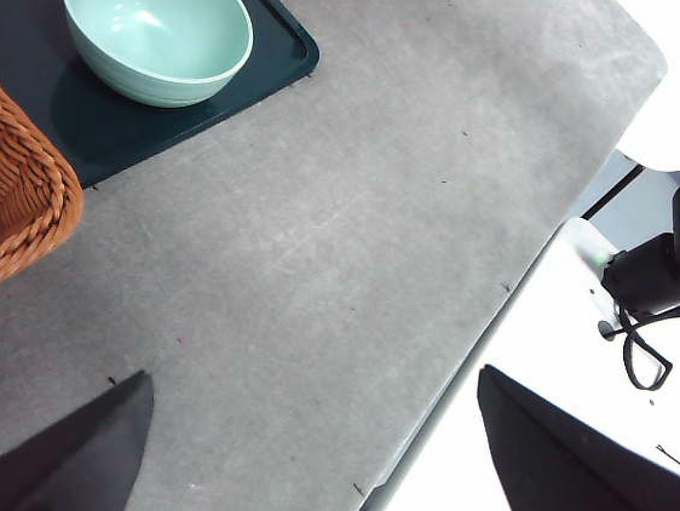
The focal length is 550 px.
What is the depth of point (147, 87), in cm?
34.5
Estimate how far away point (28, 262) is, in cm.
25.3
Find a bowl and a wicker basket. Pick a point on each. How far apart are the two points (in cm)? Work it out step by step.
Bowl: at (161, 27), depth ~ 41.7 cm
Wicker basket: at (0, 190), depth ~ 29.1 cm
Offset across the image ~ 14.6 cm
Depth offset = 41.7 - 29.1 = 12.6 cm
Total distance = sqrt(offset across the image**2 + depth offset**2) = sqrt(14.6**2 + 12.6**2) = 19.3 cm
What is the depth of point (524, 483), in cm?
10.0
